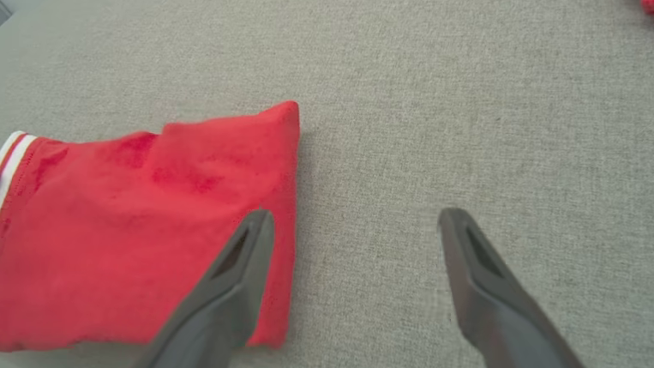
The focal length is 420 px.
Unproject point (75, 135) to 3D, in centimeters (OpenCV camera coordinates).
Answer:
(-19.8, -3.8, 33.9)

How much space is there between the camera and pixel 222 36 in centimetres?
32.9

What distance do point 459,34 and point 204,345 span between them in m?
0.22

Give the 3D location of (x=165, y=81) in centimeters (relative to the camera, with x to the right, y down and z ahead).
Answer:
(-12.2, -7.9, 32.6)

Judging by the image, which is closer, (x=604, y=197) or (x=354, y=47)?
(x=604, y=197)

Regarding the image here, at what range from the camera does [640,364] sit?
0.14 meters

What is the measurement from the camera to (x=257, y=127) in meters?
0.21

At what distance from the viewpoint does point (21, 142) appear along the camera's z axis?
0.25 metres

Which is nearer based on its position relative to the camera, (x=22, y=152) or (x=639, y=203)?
(x=639, y=203)

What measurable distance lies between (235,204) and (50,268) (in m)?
0.10

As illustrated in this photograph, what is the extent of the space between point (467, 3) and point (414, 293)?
175mm

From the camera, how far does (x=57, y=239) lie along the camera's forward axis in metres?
0.21

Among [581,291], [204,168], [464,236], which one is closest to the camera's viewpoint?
[464,236]

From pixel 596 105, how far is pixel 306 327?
0.17 metres

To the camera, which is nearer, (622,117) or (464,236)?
(464,236)

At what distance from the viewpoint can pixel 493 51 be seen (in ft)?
0.72

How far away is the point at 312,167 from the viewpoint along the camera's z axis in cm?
22.9

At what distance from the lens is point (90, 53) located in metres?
0.41

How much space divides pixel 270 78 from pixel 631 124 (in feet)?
0.66

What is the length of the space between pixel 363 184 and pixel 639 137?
12.3 centimetres

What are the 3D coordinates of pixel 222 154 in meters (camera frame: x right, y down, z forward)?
(-0.050, -0.014, 0.209)

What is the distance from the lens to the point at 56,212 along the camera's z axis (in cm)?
21.4

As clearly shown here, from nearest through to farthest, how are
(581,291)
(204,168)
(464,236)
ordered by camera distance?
(464,236), (581,291), (204,168)
